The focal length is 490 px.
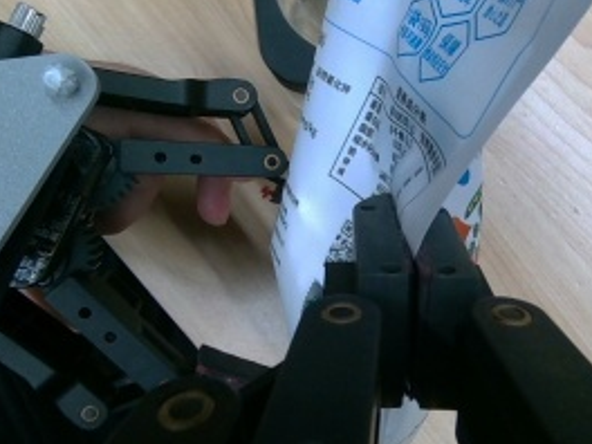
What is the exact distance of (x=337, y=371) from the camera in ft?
0.199

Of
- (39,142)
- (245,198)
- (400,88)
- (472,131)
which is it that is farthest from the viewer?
(245,198)

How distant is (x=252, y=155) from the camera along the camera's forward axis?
158mm

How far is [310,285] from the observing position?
0.138 meters

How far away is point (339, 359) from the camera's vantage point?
0.062m

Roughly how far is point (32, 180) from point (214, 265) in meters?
0.144

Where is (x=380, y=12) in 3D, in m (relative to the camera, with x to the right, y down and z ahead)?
(0.018, -0.045, 0.102)

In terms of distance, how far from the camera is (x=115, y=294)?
163 millimetres

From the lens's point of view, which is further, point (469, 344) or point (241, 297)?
point (241, 297)

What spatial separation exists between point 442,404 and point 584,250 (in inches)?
7.73

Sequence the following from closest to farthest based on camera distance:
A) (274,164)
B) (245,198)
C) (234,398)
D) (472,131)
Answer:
(234,398)
(472,131)
(274,164)
(245,198)

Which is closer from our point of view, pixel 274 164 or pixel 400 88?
pixel 400 88

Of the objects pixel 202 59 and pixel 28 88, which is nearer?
pixel 28 88

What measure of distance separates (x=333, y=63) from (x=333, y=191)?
0.033 m

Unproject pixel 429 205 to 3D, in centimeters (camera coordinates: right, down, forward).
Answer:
(2.6, -0.3, 9.3)

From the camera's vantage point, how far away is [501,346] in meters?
0.063

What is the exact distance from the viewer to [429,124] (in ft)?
0.302

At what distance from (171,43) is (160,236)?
0.332ft

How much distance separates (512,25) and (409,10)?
0.027m

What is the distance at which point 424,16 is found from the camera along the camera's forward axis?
0.293 feet

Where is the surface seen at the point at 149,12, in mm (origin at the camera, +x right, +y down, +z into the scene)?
(-76, -110, 266)

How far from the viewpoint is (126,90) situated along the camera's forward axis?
146 mm

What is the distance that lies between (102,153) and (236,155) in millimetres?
38
